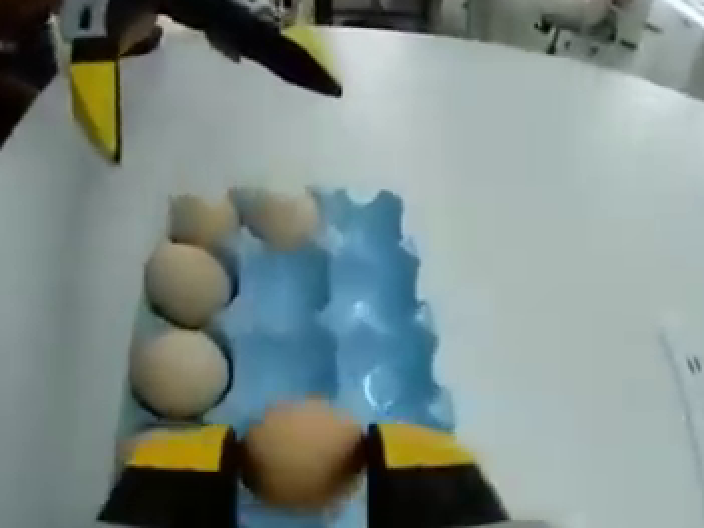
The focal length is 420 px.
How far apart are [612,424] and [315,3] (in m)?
0.73

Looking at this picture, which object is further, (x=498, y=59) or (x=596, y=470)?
(x=498, y=59)

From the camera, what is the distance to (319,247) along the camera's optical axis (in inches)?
8.75

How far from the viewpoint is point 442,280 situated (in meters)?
0.26

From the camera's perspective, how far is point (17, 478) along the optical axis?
147mm

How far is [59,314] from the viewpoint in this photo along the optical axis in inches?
8.27

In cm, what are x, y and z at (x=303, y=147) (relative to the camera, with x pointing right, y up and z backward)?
(-3.8, 9.3, -32.7)

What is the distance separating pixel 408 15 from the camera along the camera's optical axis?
196.7cm

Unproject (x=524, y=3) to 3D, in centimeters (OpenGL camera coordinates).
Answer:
(84.6, 117.7, -156.8)

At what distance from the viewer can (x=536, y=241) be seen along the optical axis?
0.968 ft

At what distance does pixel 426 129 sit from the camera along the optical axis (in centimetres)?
36.3

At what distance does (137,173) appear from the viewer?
290mm

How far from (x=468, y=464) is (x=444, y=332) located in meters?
0.16

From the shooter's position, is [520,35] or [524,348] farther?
[520,35]

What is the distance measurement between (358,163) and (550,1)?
1.88 meters

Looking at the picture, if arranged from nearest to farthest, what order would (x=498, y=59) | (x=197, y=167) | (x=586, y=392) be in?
(x=586, y=392), (x=197, y=167), (x=498, y=59)

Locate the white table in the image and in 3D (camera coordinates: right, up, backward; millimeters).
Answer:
(558, 235), at (162, 19, -302)

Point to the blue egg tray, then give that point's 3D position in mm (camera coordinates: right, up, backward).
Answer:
[362,316], at (5, -26, -207)

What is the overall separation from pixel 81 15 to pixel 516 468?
32.2 cm
